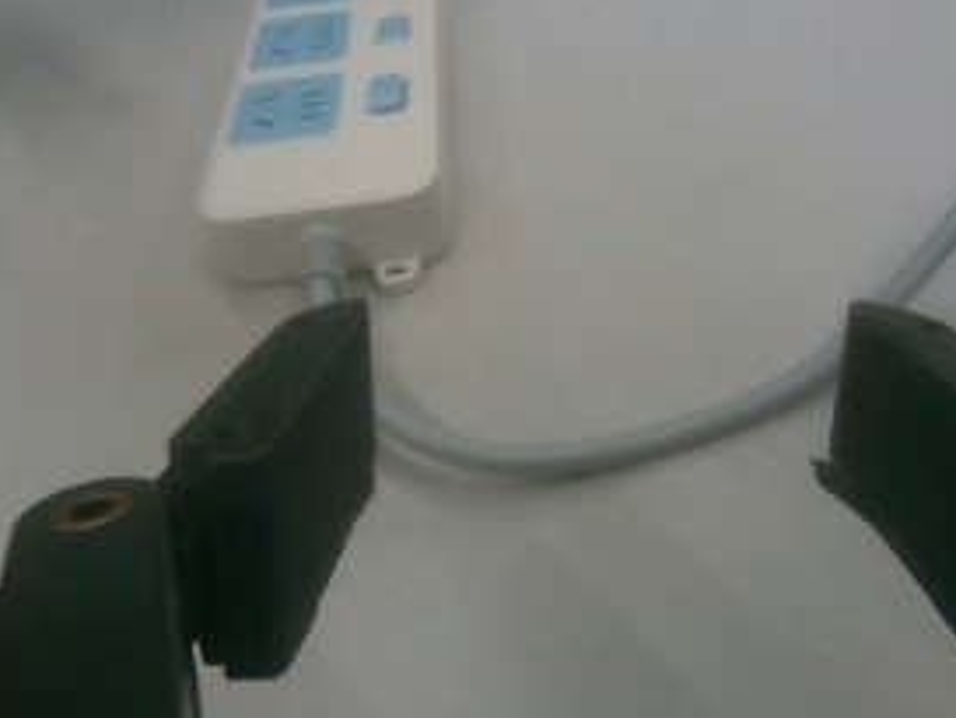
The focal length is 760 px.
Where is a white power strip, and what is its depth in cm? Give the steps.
Pixel: (330, 141)
Endpoints: (225, 115), (442, 115)
Span in pixels = 442 − 225 = 217 px
True span ≈ 7.2 cm
Depth = focal length × true span ÷ span in pixels = 760 × 7.2 ÷ 217 = 25.2 cm
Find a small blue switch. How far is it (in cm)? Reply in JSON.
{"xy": [386, 89], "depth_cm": 24.3}
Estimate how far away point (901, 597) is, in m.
0.163
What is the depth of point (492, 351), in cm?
21.3
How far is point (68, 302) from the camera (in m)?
0.236
